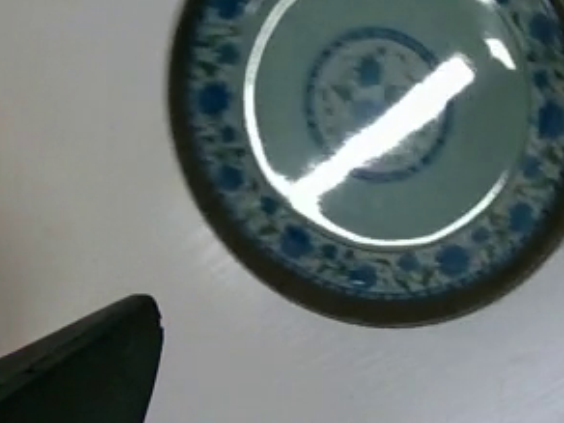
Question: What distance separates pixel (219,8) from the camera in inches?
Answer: 10.6 inches

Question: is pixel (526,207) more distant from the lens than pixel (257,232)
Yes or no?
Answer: No

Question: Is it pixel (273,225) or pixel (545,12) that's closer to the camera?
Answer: Pixel (545,12)

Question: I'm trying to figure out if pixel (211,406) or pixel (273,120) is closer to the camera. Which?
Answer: Pixel (273,120)

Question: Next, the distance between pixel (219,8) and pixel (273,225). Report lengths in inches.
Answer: 3.1 inches

